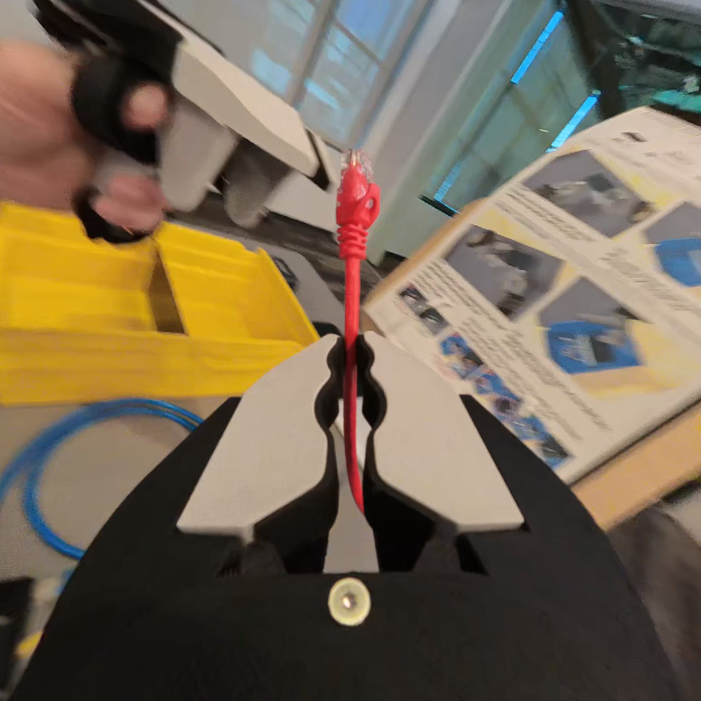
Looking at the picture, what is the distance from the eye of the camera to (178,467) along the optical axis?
75mm

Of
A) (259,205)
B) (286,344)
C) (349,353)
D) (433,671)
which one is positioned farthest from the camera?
(286,344)

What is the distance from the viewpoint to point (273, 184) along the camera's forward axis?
0.569 feet

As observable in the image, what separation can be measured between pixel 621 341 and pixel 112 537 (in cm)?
38.7

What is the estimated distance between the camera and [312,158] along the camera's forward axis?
0.131 meters

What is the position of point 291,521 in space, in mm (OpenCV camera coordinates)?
(-11, 33, 67)

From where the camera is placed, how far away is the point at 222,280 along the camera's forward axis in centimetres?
52.8

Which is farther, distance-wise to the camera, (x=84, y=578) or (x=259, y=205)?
(x=259, y=205)

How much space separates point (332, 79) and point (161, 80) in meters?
3.330

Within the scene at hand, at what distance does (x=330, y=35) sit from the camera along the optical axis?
2.581m

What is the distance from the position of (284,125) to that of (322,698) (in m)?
0.152

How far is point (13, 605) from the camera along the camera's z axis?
0.651 ft

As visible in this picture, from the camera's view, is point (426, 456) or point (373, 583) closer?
point (373, 583)

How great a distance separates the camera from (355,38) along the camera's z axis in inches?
105.34

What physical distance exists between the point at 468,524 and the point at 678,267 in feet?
1.277

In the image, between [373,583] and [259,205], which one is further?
[259,205]

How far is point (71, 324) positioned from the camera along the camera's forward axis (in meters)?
0.384

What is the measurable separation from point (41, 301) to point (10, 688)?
13.61 inches

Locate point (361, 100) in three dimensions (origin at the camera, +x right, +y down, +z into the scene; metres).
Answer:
(0.095, -2.098, 3.013)

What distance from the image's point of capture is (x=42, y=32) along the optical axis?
1861 mm

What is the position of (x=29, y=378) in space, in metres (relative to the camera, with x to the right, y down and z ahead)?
(-0.255, 0.023, 0.283)

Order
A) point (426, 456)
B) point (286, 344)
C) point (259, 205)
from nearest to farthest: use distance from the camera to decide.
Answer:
point (426, 456)
point (259, 205)
point (286, 344)

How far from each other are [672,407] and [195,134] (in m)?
0.382
